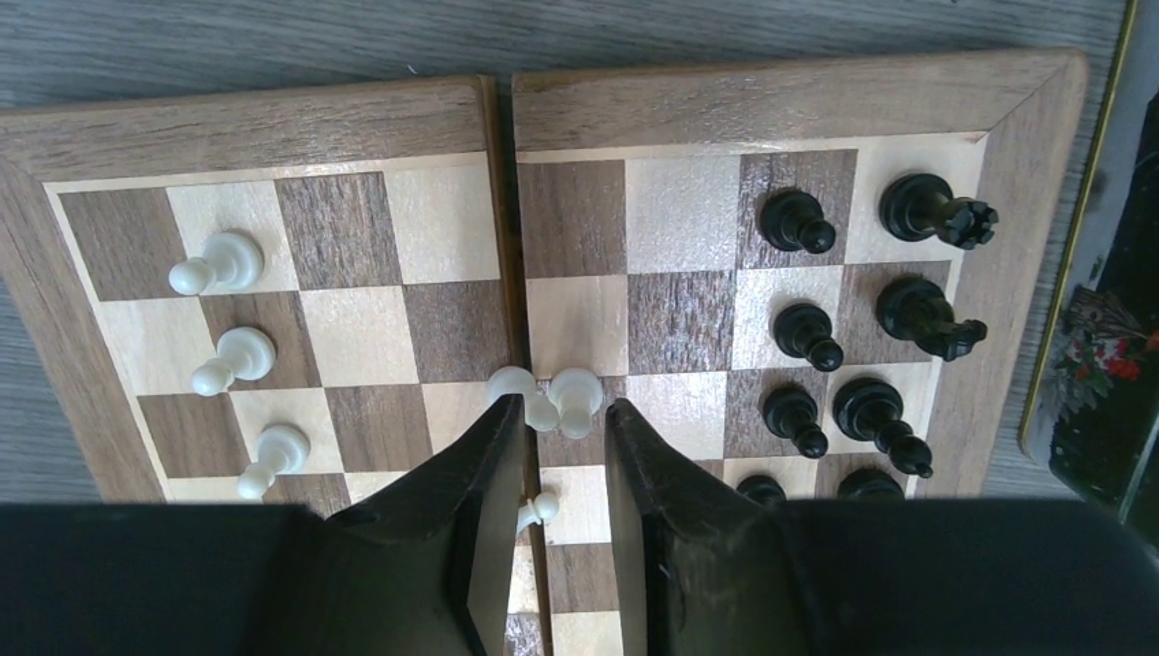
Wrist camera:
Judging from the image, how far is the little cream-white pawn near [509, 379] from the board near [658, 149]?
[1] 134 mm
[2] 74 mm
[2] 74 mm
Guess the length of the white pawn near [248, 354].
22 mm
